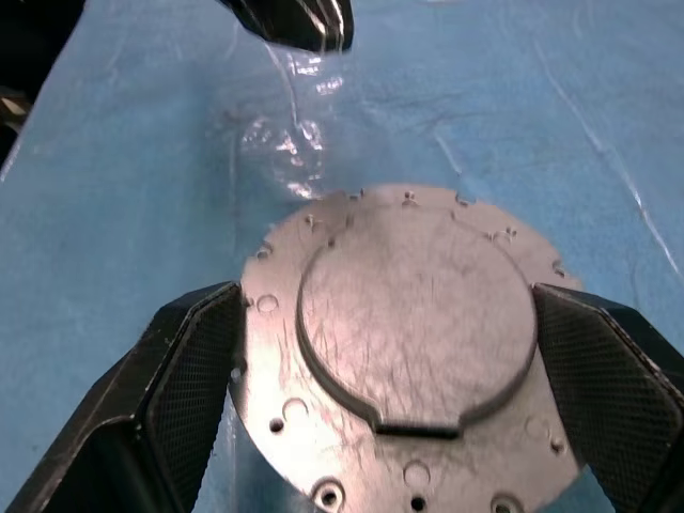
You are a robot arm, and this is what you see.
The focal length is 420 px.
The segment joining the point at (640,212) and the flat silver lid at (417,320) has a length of 0.138 meters.
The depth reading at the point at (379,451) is 0.080 meters.
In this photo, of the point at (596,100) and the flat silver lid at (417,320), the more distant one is the point at (596,100).
